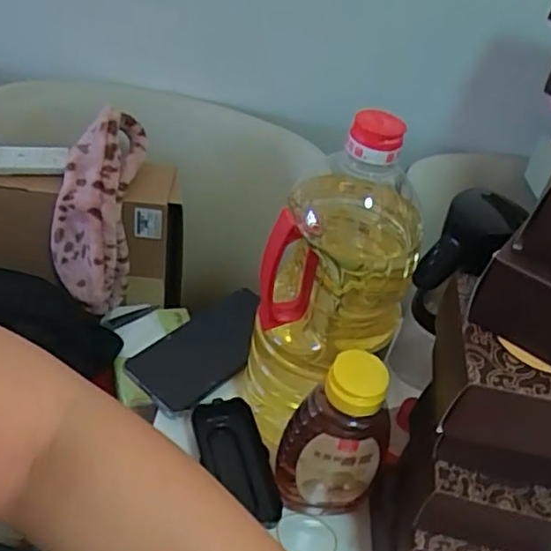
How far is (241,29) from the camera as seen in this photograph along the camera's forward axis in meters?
0.557

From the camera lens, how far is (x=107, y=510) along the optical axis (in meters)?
0.298

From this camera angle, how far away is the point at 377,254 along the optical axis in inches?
16.53

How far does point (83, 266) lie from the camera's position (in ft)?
2.165

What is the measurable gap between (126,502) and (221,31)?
43.9cm

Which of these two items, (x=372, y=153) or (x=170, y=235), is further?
(x=170, y=235)

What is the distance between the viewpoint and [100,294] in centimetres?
65.7

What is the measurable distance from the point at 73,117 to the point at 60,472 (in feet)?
1.958

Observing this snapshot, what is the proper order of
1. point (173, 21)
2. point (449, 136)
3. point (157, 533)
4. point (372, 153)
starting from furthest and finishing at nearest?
1. point (449, 136)
2. point (173, 21)
3. point (372, 153)
4. point (157, 533)

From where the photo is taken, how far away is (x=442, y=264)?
16.53 inches

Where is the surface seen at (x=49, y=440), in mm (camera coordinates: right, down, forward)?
(-111, 81, 300)

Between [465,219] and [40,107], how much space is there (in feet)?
1.957

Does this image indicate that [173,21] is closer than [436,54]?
Yes

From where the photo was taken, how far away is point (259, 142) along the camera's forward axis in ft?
2.611

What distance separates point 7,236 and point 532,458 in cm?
58.6

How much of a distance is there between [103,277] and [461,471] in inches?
16.45

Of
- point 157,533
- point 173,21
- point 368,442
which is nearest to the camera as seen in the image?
point 157,533

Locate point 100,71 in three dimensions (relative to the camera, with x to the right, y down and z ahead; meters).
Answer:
(-0.214, -0.250, 0.730)

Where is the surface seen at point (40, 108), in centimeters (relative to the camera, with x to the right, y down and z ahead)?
(-30.6, -21.7, 77.3)

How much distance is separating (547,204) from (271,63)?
0.415 metres

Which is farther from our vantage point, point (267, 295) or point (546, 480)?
point (267, 295)

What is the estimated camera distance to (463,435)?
347 millimetres

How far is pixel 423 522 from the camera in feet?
1.284
